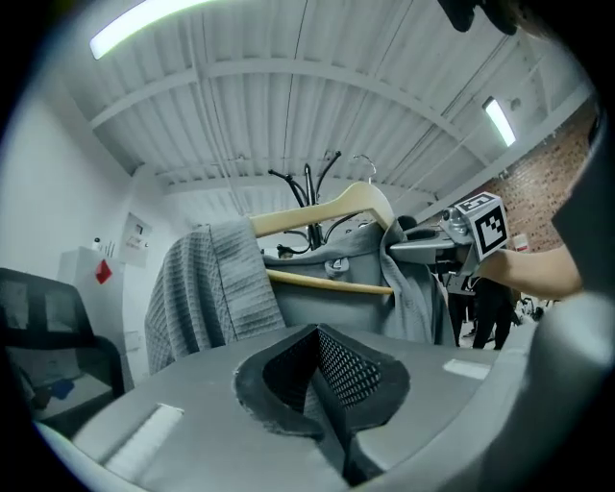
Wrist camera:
Need depth of point column 373, row 203 from the camera. I need it in m.
0.19
What's the depth of point column 419, row 175 in this frame? I need it in m.
2.03
Tell me the distance from the viewpoint to point column 403, row 186. I need it in m.
2.38
Find the distance between point column 426, row 182 and the camera. I need it in m.
2.18
